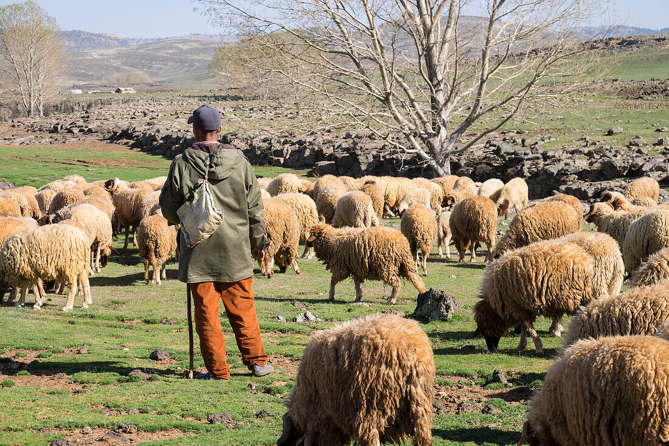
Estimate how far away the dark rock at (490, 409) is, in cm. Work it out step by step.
Opposite edges: (481, 410), (497, 410)
True size ≈ 16.2 cm
Size in pixels = 497 − 481 = 16 px
Focal length ≈ 590 px
Depth = focal length × true size / size in pixels = 590 × 16.2 / 16 = 597.4 cm
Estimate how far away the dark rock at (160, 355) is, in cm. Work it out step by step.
Opposite edges: (149, 356), (169, 355)
True size ≈ 25.6 cm
Size in pixels = √((169 − 149)² + (356 − 355)²) = 20 px
Depth = focal length × true size / size in pixels = 590 × 25.6 / 20 = 755.2 cm
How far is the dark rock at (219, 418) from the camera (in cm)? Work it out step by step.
Opposite edges: (207, 418), (231, 418)
True size ≈ 22.6 cm
Size in pixels = 231 − 207 = 24 px
Depth = focal length × true size / size in pixels = 590 × 22.6 / 24 = 555.6 cm
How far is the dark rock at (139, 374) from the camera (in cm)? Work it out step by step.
Opposite edges: (130, 372), (151, 377)
True size ≈ 23.7 cm
Size in pixels = √((151 − 130)² + (377 − 372)²) = 22 px
Depth = focal length × true size / size in pixels = 590 × 23.7 / 22 = 635.6 cm
